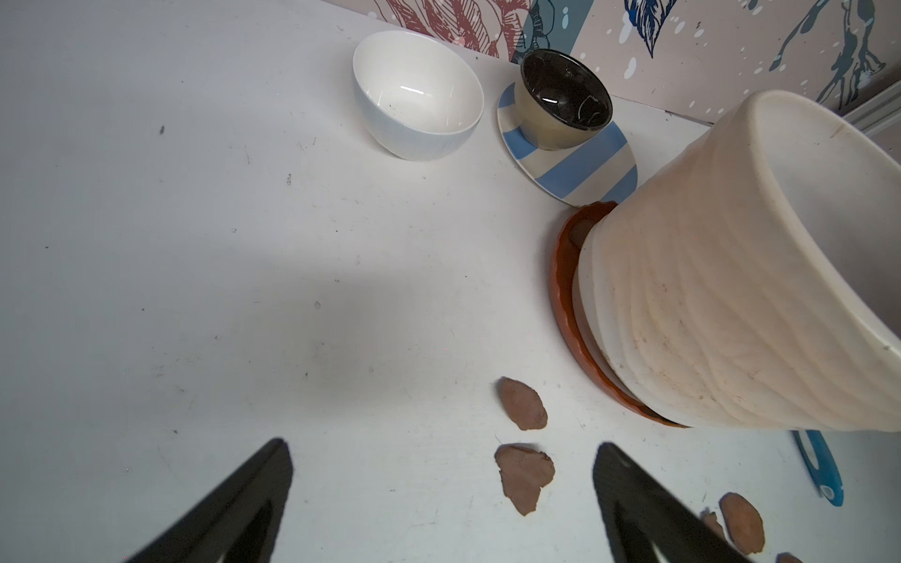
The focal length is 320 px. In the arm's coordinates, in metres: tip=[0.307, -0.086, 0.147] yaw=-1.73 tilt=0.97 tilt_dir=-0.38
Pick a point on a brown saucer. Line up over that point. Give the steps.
Brown saucer: pixel (564, 303)
Spot straight below the gripper: (382, 449)
Offset right in the image ~ 0.155 m
Offset up in the image ~ 0.111 m
Image right, in the arm's axes = (cos(yaw), sin(yaw)) = (cos(-1.73), sin(-1.73)) = (-0.159, -0.987)
Image up, in the arm's axes = (-sin(yaw), cos(yaw)) = (0.987, -0.159)
Move = offset right * image right + offset up * image up = 0.155 * (-0.159, -0.987) + 0.111 * (0.987, -0.159) = (0.085, -0.171) m
New position = tip + move = (0.307, -0.086) + (0.085, -0.171) = (0.392, -0.257) m
Length of the move = sqrt(0.085**2 + (-0.171)**2) = 0.191 m
Lined up before the move (within 0.02 m)? 0.191 >= 0.02, so no
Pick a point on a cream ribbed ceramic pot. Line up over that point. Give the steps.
Cream ribbed ceramic pot: pixel (732, 292)
Spot straight below the gripper: (382, 449)
Offset right in the image ~ 0.170 m
Offset up in the image ~ 0.072 m
Image right, in the arm's axes = (cos(yaw), sin(yaw)) = (cos(-1.73), sin(-1.73)) = (-0.159, -0.987)
Image up, in the arm's axes = (-sin(yaw), cos(yaw)) = (0.987, -0.159)
Move = offset right * image right + offset up * image up = 0.170 * (-0.159, -0.987) + 0.072 * (0.987, -0.159) = (0.044, -0.179) m
New position = tip + move = (0.307, -0.086) + (0.044, -0.179) = (0.351, -0.265) m
Length of the move = sqrt(0.044**2 + (-0.179)**2) = 0.184 m
Lined up before the move (within 0.02 m)? 0.184 >= 0.02, so no
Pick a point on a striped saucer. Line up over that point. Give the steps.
Striped saucer: pixel (586, 171)
Spot straight below the gripper: (382, 449)
Offset right in the image ~ 0.227 m
Offset up in the image ~ 0.285 m
Image right, in the arm's axes = (cos(yaw), sin(yaw)) = (cos(-1.73), sin(-1.73)) = (-0.159, -0.987)
Image up, in the arm's axes = (-sin(yaw), cos(yaw)) = (0.987, -0.159)
Move = offset right * image right + offset up * image up = 0.227 * (-0.159, -0.987) + 0.285 * (0.987, -0.159) = (0.245, -0.269) m
New position = tip + move = (0.307, -0.086) + (0.245, -0.269) = (0.552, -0.355) m
Length of the move = sqrt(0.245**2 + (-0.269)**2) = 0.364 m
Lined up before the move (within 0.02 m)? 0.364 >= 0.02, so no
